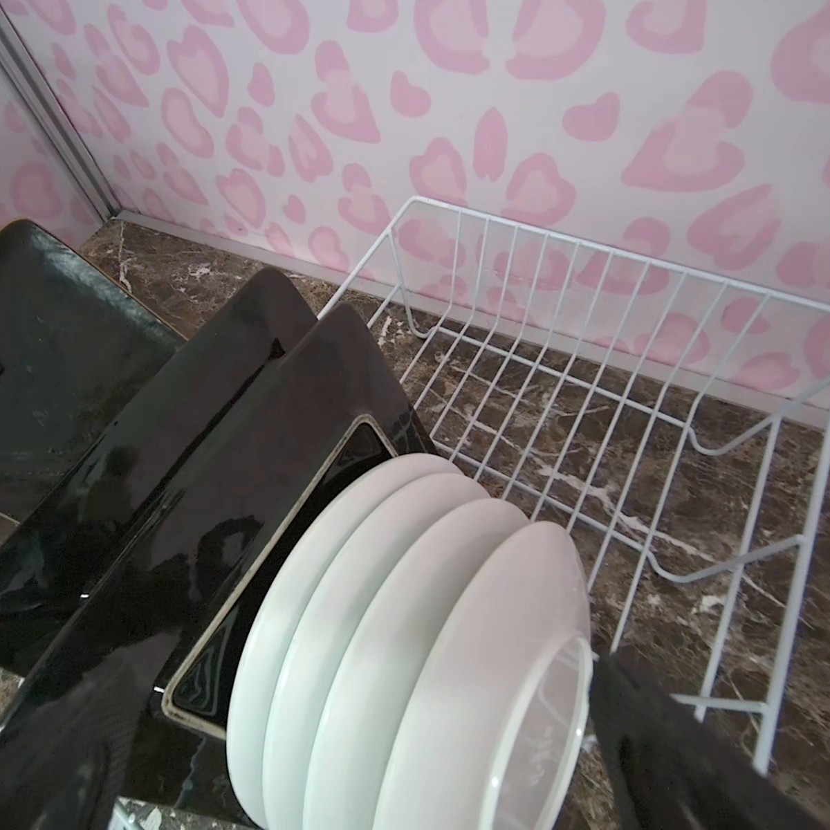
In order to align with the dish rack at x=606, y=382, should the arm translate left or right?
Right
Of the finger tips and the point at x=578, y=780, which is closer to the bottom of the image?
The point at x=578, y=780
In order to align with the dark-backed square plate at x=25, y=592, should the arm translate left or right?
Left
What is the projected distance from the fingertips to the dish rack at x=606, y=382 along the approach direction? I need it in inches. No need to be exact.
14 in
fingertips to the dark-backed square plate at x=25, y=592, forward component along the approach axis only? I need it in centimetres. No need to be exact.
8 cm
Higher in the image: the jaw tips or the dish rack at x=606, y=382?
The dish rack at x=606, y=382
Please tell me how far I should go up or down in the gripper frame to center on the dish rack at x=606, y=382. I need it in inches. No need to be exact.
3 in down
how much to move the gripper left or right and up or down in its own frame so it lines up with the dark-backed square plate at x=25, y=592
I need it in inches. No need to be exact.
5 in to the left, then 2 in down
